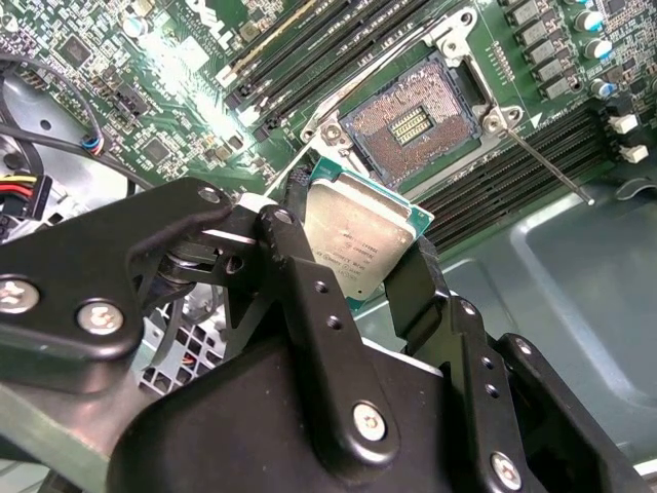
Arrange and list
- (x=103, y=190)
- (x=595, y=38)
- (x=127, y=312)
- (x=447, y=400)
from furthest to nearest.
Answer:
(x=103, y=190), (x=595, y=38), (x=447, y=400), (x=127, y=312)

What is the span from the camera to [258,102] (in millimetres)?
205

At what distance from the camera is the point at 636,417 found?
0.478 ft

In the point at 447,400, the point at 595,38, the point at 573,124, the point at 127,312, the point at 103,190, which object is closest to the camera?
the point at 127,312

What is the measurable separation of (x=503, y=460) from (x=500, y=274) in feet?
0.577

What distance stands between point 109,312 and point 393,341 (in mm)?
208

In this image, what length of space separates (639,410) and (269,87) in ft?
0.682

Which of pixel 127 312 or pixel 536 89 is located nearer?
pixel 127 312

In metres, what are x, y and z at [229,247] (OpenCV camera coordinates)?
(-0.027, 0.001, 0.111)

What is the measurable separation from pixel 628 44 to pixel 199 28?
0.683ft

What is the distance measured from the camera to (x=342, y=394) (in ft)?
0.218

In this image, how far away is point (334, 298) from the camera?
88mm

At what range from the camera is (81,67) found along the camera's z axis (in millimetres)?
202

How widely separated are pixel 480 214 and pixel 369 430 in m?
0.207

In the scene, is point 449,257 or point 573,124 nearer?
point 573,124

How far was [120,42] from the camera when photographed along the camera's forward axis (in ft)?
0.644

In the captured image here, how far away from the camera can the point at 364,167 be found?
0.227m

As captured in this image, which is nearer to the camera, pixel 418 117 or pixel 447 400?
pixel 447 400

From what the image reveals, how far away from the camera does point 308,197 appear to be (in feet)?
0.468

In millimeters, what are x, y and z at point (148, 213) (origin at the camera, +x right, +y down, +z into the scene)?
(-39, -7, 90)

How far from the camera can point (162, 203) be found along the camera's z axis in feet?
0.310

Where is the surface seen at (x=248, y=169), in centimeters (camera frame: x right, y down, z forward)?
(-4.5, -4.2, 23.3)

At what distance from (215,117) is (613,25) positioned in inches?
7.91
